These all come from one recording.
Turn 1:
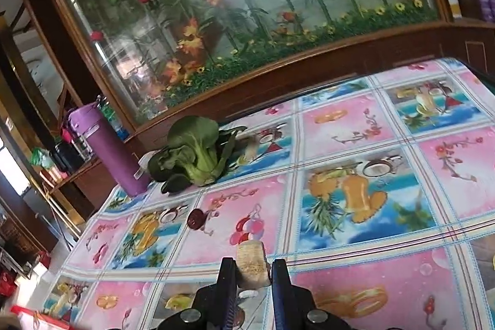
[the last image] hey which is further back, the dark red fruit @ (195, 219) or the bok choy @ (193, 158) The bok choy is the farther one.
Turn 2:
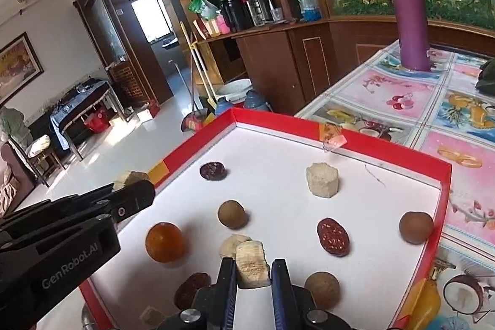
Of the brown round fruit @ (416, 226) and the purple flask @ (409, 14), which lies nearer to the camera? The brown round fruit is closer to the camera.
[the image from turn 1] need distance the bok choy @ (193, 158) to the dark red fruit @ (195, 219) Looks like 3.8 inches.
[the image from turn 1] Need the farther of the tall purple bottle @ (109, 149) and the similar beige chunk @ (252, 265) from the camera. The tall purple bottle is the farther one.
